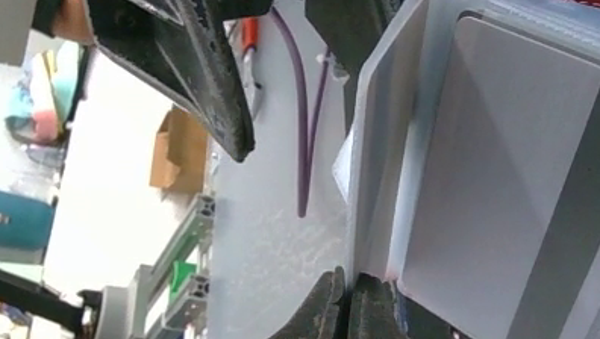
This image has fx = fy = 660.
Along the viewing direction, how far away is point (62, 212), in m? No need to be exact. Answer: Approximately 2.79m
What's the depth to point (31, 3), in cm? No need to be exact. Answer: Approximately 109cm
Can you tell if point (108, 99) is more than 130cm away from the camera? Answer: Yes
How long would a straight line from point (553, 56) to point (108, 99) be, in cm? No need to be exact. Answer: Approximately 309cm
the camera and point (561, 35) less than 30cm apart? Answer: Yes
